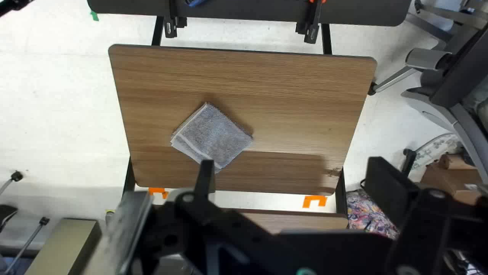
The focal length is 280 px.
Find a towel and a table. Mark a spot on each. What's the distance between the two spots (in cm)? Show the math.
Towel: pixel (215, 133), depth ≈ 72.5 cm
Table: pixel (286, 95), depth ≈ 69.3 cm
Gap in the image plane ≈ 20.3 cm
Depth gap = 72.5 − 69.3 = 3.2 cm
Straight-line distance = √(gap in the image plane² + depth gap²) = √(20.3² + 3.2²) = 20.6 cm
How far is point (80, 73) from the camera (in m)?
1.429
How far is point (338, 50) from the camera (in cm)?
127.6
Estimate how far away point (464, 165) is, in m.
1.554
